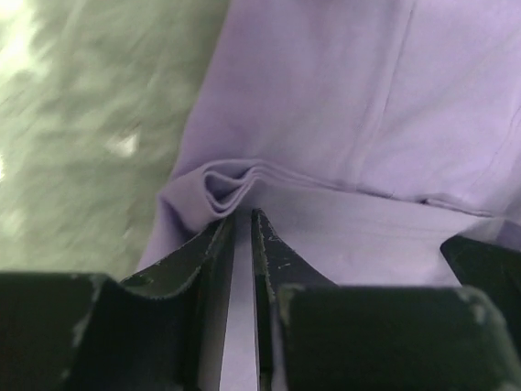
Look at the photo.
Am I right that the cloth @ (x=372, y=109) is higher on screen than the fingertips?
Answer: yes
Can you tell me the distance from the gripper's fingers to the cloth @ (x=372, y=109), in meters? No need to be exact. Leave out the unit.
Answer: 0.07
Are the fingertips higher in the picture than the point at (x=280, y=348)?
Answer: yes
